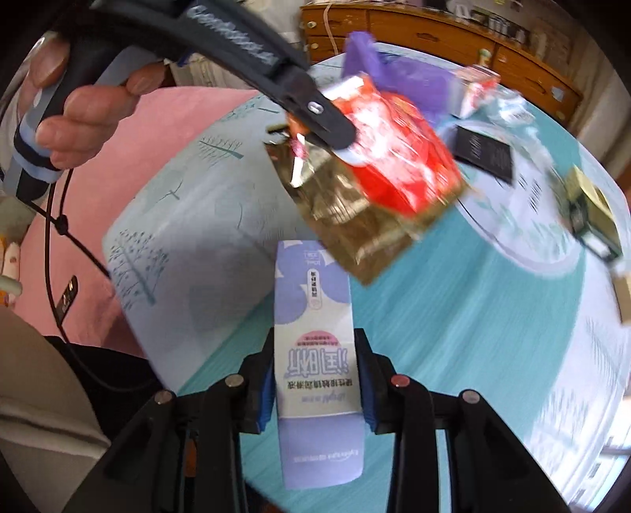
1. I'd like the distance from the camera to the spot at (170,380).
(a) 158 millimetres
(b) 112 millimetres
a
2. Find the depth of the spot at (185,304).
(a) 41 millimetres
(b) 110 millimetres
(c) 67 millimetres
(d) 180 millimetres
d
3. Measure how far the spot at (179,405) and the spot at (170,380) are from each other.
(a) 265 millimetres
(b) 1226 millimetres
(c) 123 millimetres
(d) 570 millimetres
c
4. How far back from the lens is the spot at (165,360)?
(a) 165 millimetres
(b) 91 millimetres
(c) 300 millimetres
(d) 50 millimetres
a
